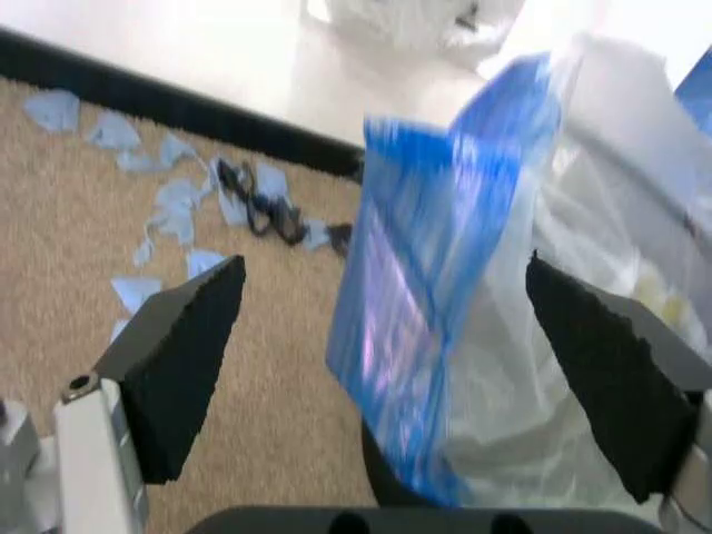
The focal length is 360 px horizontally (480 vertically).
between point 156,258 and point 307,264 which is further from camera
=> point 307,264
Tell me how far into the scene point 20,329 sits, measured from the camera.
=> roughly 12.6 in
Along the camera's depth axis, how much farther is point 239,220 than point 669,467?
=> roughly 16.0 in
Camera distance of point 584,346?
=> roughly 3.8 in
Guess how far point 137,122 is from the lens.
=> roughly 19.6 in
